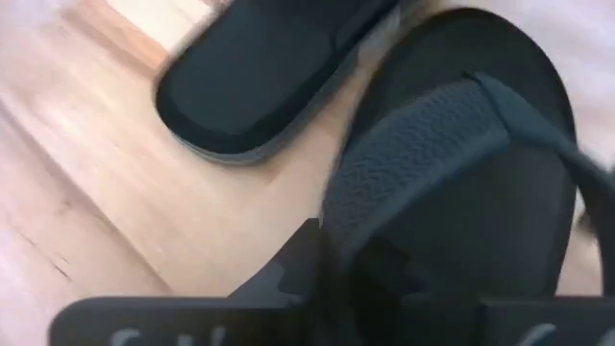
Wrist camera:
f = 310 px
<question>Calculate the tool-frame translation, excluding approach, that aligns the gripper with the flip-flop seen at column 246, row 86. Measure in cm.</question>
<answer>4.1cm left and 4.2cm up.</answer>
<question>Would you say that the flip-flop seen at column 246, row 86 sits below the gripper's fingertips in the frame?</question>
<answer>No.</answer>
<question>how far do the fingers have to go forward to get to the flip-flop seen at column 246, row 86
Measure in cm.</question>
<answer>6.9cm.</answer>
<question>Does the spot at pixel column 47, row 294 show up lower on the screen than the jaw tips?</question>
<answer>Yes.</answer>
